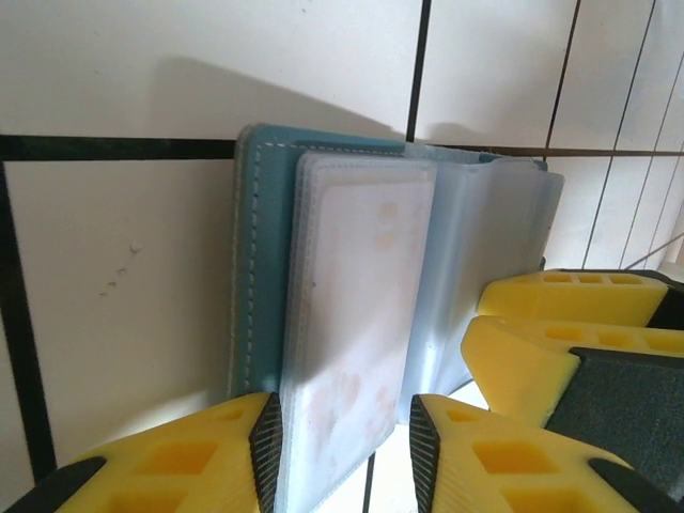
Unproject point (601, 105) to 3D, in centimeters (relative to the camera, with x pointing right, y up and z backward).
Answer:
(13.8, 8.1, -22.2)

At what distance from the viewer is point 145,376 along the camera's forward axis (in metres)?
0.090

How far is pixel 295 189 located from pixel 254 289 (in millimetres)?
21

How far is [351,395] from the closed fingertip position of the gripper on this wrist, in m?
0.019

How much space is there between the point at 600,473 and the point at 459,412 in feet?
0.084

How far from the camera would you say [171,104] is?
0.078m

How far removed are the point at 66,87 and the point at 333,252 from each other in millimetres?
55

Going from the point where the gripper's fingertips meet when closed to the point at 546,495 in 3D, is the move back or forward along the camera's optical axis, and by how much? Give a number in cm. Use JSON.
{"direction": "back", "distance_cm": 3.6}

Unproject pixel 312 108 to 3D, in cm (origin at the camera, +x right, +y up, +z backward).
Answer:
(-0.6, 3.5, -9.9)

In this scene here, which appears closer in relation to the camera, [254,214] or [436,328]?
[254,214]

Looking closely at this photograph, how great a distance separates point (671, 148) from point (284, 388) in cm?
41.7

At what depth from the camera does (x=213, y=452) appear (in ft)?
0.223

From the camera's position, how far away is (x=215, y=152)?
0.087 metres

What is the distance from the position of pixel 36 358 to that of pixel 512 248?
163mm

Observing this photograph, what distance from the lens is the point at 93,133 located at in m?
0.071

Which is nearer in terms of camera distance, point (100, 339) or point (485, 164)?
point (100, 339)

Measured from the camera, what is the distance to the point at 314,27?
0.307 ft

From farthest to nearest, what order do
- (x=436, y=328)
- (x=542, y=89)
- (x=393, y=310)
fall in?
1. (x=542, y=89)
2. (x=436, y=328)
3. (x=393, y=310)

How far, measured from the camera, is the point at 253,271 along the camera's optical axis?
84mm

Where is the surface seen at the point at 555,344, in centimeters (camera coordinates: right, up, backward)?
(6.0, -2.4, -11.6)

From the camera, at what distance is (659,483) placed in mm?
106

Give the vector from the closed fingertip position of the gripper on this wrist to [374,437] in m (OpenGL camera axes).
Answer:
(0.009, -0.022, -0.038)

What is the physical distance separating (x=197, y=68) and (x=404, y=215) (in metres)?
0.059

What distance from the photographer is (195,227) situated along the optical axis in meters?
0.088

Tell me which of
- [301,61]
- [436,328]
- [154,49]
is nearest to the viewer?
[154,49]

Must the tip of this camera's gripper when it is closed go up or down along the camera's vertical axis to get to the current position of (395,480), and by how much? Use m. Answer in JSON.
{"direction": "down", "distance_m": 0.063}
